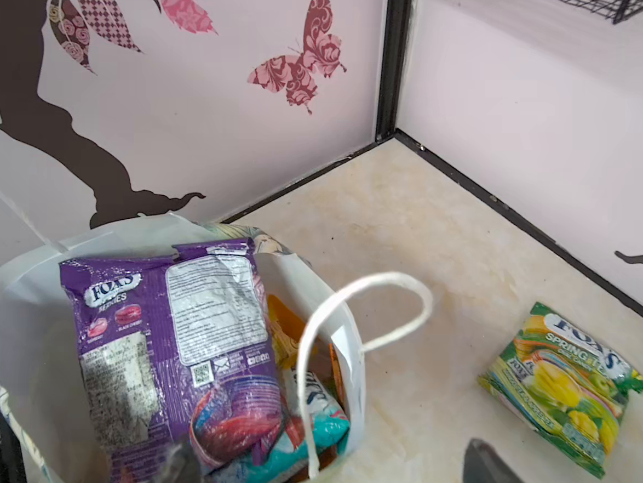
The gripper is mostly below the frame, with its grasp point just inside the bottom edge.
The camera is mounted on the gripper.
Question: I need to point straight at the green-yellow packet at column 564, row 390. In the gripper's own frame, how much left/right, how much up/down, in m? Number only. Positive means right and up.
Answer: +0.260, -0.219

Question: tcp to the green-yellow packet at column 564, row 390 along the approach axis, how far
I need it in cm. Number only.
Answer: 22.9

